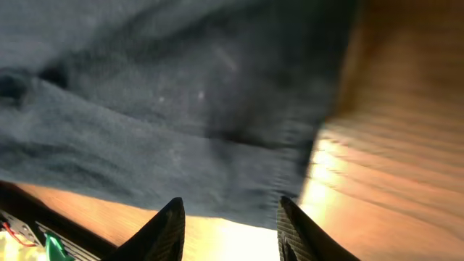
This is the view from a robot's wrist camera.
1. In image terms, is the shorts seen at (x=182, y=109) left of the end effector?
yes
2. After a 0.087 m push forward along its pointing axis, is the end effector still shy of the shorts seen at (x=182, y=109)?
no
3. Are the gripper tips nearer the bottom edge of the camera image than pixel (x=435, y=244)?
no
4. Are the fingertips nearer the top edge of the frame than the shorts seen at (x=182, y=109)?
no
